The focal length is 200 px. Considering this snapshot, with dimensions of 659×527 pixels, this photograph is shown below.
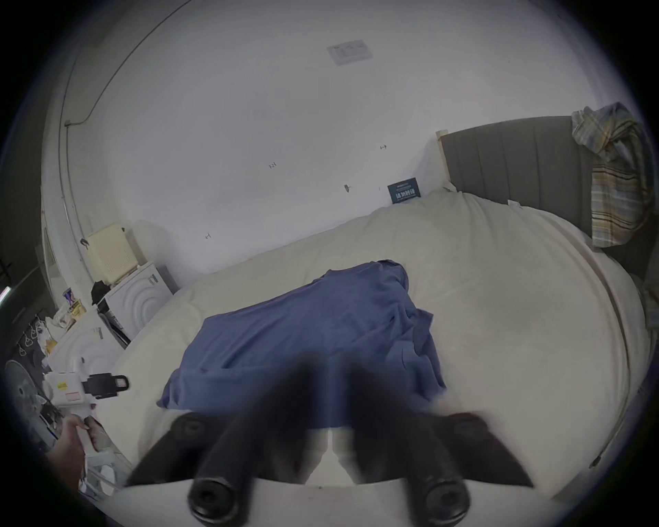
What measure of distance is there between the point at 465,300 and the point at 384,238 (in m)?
0.390

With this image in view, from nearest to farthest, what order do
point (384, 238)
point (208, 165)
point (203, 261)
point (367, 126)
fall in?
point (384, 238), point (367, 126), point (208, 165), point (203, 261)

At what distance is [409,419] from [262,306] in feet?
1.811

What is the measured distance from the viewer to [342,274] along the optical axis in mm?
505

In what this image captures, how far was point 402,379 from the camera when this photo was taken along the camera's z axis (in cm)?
20.1

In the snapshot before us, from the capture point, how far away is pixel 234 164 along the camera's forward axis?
0.985 metres

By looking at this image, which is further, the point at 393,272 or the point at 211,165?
the point at 211,165

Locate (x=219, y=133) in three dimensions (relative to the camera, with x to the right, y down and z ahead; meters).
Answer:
(-0.668, -0.793, 0.893)

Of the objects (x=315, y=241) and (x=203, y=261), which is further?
(x=203, y=261)

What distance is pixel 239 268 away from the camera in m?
1.026

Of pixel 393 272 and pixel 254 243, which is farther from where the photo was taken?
pixel 254 243

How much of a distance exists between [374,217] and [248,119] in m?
0.919

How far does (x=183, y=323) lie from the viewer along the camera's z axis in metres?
0.652

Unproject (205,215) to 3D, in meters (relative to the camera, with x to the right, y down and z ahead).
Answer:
(-0.841, -0.326, 1.127)

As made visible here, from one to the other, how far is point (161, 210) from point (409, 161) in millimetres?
1768

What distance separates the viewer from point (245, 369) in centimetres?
33.0

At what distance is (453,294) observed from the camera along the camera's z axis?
0.319 metres

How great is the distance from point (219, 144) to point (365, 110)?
0.878 m

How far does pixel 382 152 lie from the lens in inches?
36.79

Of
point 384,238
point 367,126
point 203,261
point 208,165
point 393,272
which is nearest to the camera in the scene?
point 393,272

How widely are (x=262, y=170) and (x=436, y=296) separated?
3.522ft

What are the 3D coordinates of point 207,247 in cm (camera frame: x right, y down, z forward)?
(-87.4, -11.7, 123.0)

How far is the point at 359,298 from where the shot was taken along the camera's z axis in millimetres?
407
